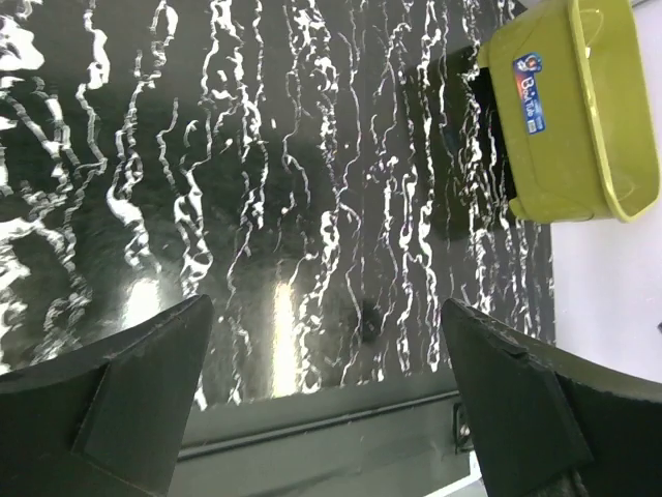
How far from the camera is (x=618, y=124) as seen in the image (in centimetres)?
76.3

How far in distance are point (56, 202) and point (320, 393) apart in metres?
0.32

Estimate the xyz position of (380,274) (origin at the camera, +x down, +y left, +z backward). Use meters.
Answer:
(0.029, -0.061, -0.519)

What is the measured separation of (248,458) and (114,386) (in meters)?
0.36

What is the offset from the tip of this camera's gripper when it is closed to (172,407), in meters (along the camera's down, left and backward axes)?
(0.024, 0.043, 0.037)

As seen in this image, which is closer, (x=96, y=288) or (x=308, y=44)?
(x=96, y=288)

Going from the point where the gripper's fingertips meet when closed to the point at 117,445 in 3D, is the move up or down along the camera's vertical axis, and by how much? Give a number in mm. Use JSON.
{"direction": "down", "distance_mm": 21}

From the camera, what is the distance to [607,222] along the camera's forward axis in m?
0.80

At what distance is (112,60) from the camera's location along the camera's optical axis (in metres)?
0.34

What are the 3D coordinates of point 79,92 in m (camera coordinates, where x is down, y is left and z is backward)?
(-0.131, 0.207, -0.326)

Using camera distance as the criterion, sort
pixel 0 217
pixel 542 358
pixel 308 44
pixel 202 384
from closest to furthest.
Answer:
1. pixel 542 358
2. pixel 0 217
3. pixel 202 384
4. pixel 308 44

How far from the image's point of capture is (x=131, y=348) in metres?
0.09

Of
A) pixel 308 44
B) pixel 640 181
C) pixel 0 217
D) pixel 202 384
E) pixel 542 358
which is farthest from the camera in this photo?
pixel 640 181

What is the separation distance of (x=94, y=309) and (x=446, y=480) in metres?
0.51

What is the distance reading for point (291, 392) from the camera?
1.407ft

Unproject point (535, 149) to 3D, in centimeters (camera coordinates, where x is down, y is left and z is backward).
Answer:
(-16.7, -33.0, -65.2)

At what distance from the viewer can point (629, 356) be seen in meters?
0.76

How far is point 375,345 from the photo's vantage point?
0.51 metres

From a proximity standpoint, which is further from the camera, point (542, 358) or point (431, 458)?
point (431, 458)

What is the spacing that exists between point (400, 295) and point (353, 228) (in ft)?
0.38

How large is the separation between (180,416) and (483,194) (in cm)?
65.2

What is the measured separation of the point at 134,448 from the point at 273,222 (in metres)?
0.35

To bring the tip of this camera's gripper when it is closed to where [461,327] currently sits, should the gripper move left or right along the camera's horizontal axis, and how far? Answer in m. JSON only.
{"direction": "right", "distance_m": 0.043}

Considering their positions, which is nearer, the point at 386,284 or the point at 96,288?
the point at 96,288

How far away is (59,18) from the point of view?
322mm

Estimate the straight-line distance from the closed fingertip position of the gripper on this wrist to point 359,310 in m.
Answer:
0.35

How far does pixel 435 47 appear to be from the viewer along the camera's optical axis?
62.7cm
